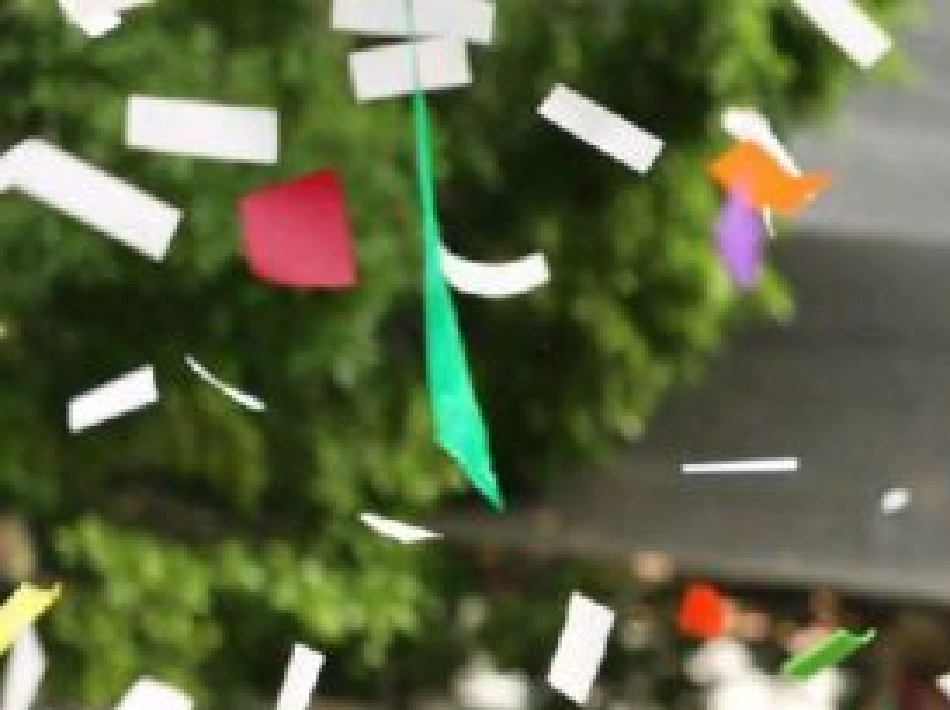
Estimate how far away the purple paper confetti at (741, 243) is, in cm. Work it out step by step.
Edges: (747, 200), (734, 286)
True size ≈ 8.8 cm
Apparent size = sqrt((747 - 734)^2 + (286 - 200)^2) = 87 px
Focal length ≈ 8850 px
Depth = focal length * true size / apparent size = 8850 * 8.8 / 87 = 895.2 cm
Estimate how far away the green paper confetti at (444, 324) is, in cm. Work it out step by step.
Edges: (410, 100), (484, 501)
True size ≈ 38.0 cm
Apparent size = sqrt((484 - 410)^2 + (501 - 100)^2) = 408 px
Depth = focal length * true size / apparent size = 8850 * 38.0 / 408 = 824.3 cm
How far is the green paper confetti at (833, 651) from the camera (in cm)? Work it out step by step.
Edges: (783, 678), (874, 629)
True size ≈ 9.3 cm
Apparent size = sqrt((874 - 783)^2 + (678 - 629)^2) = 103 px
Depth = focal length * true size / apparent size = 8850 * 9.3 / 103 = 799.1 cm
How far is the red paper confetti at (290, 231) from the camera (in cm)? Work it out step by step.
Edges: (307, 173), (307, 291)
True size ≈ 11.5 cm
Apparent size = 291 - 173 = 118 px
Depth = focal length * true size / apparent size = 8850 * 11.5 / 118 = 862.5 cm
